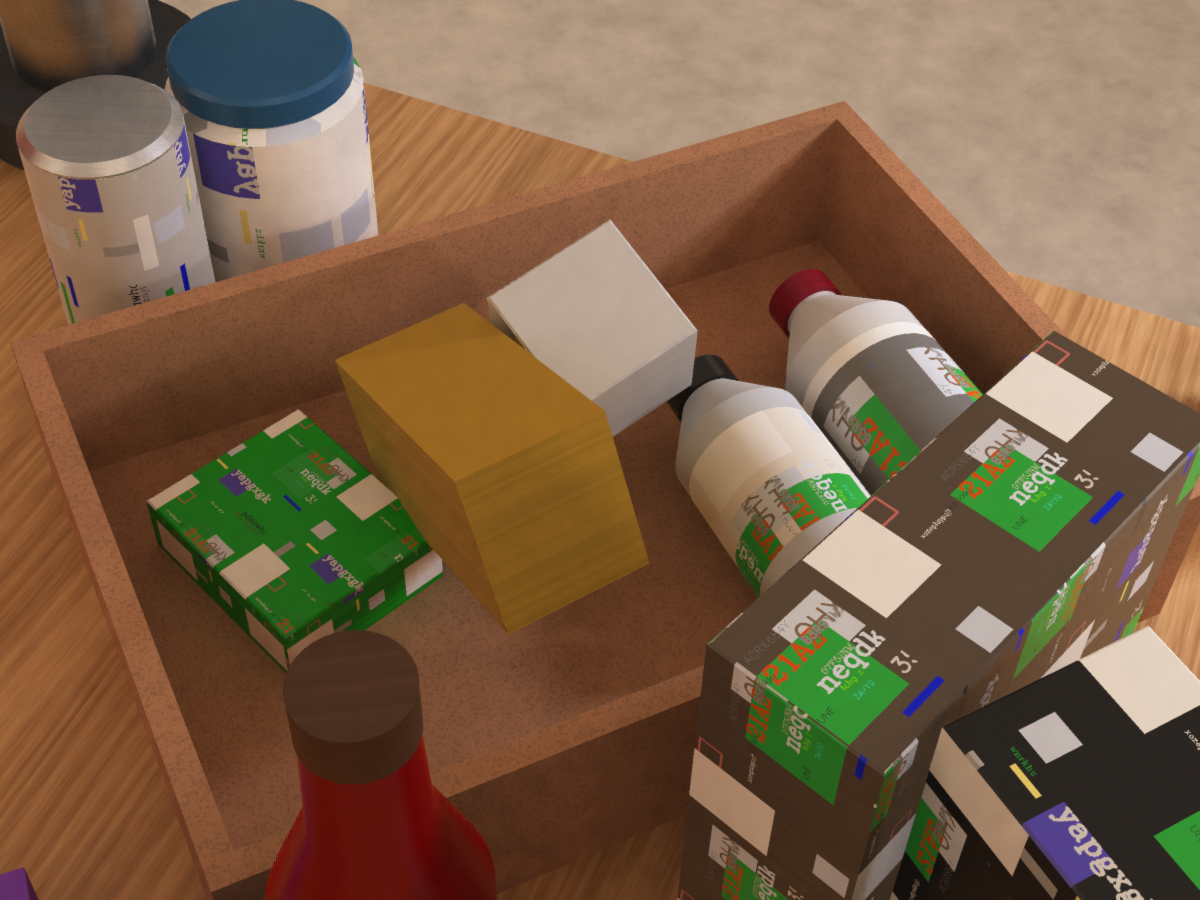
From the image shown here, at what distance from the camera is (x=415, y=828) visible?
41.0 centimetres

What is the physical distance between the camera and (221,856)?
526mm

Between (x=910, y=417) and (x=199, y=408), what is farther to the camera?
(x=199, y=408)

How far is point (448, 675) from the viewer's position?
660mm

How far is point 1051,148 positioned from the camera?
1.926 metres

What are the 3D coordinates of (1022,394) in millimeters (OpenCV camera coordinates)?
(120, -16, 493)

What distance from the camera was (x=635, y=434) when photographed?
29.37 inches

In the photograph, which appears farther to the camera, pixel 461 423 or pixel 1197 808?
pixel 461 423

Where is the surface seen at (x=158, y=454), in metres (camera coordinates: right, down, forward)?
(-0.187, 0.002, 0.732)

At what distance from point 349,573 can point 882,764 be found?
0.296 metres

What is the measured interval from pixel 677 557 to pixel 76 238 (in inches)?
10.85

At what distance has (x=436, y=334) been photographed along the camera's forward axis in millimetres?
672

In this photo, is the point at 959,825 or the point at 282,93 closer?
the point at 959,825

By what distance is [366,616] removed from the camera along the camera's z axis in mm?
667

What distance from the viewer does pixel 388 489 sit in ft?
2.246

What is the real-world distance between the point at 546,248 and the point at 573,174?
0.410 ft

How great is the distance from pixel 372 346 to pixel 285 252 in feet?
0.375
